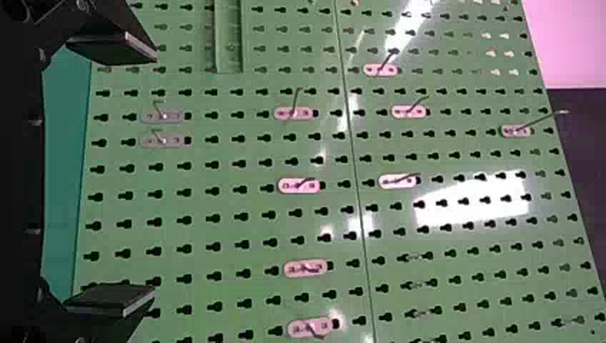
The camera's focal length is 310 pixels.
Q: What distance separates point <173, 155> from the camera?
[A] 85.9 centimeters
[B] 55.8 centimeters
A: B
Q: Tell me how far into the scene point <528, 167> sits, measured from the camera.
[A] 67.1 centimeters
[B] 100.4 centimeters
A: A
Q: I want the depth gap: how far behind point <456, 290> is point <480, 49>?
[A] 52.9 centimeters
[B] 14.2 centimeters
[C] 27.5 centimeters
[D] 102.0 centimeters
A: B
